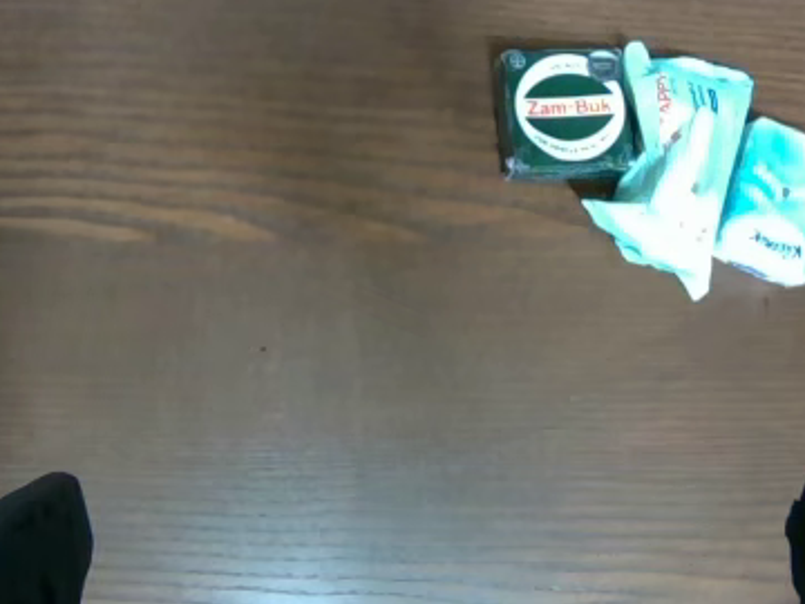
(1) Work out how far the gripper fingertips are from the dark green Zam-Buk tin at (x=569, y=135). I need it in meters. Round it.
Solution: roughly 0.29 meters
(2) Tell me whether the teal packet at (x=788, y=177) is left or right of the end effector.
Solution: Right, that's it.
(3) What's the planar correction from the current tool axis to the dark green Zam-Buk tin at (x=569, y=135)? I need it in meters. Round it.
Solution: Move 0.07 meters to the right and 0.03 meters down.
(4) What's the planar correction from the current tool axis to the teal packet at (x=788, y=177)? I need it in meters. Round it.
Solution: Aligning the claw with the teal packet at (x=788, y=177) in the tool frame takes 0.18 meters to the right and 0.05 meters down.
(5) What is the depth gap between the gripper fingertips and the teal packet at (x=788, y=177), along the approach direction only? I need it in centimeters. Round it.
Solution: 27 centimeters.
